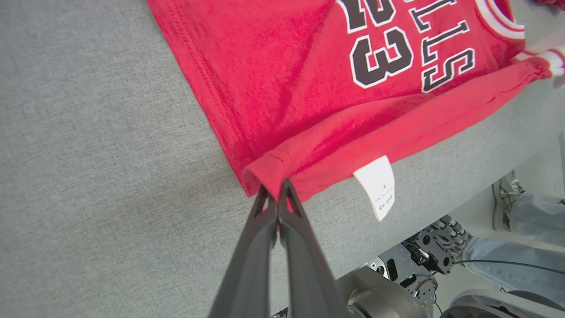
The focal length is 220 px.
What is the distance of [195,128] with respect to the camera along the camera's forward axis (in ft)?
0.524

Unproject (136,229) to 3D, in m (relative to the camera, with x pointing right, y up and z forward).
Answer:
(-0.103, -0.053, 0.152)

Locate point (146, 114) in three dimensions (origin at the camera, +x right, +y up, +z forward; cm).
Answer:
(-9.5, 2.8, 15.1)

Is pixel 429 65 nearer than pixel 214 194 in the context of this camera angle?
No

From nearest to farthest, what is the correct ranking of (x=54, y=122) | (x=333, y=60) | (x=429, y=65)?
1. (x=54, y=122)
2. (x=333, y=60)
3. (x=429, y=65)

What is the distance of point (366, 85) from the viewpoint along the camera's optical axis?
0.199m

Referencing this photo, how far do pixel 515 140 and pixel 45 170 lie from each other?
521 mm

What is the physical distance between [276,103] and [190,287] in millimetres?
162

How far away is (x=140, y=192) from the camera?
15.2cm

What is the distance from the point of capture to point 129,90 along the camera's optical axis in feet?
0.486

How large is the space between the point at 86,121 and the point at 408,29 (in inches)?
11.22

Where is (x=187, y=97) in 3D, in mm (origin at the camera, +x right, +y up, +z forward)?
(-68, 42, 158)

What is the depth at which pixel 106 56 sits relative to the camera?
14.4 centimetres

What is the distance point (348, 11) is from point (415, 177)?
7.17 inches

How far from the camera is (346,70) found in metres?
0.192

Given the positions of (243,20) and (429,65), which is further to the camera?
(429,65)

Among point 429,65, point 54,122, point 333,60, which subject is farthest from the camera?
point 429,65

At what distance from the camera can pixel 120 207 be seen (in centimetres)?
14.9

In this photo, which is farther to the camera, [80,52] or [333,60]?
[333,60]

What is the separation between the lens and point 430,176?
247 millimetres

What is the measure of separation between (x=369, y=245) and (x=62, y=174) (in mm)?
270

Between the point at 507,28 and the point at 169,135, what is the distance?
15.36 inches

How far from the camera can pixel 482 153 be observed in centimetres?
27.5
